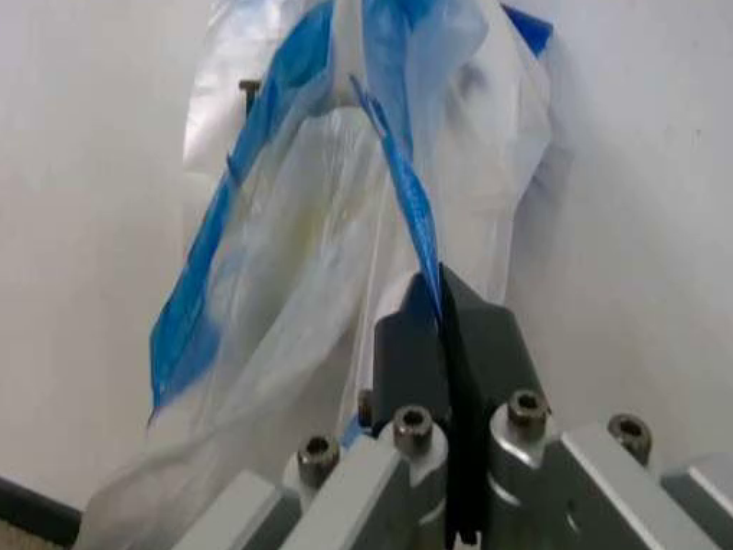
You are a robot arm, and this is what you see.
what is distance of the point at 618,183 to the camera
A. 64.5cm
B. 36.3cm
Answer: B
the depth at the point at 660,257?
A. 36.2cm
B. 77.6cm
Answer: A
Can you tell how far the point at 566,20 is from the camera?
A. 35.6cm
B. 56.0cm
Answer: A
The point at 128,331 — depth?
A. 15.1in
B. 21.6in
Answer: B
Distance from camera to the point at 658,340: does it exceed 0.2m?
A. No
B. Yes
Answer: B
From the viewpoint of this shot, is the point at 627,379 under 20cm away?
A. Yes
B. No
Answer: B
